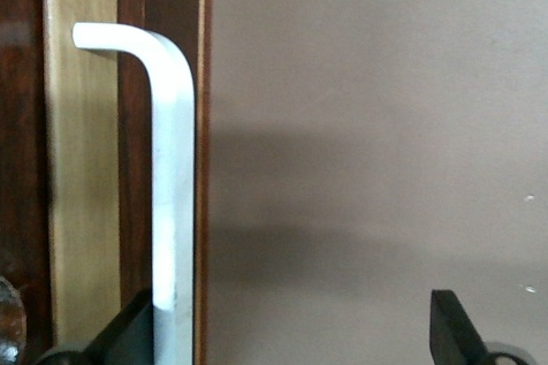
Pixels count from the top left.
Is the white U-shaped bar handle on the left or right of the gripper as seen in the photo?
left
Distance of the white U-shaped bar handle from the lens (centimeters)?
approximately 12.4 centimetres
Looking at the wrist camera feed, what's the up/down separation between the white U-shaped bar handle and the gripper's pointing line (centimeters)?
8.3 centimetres up
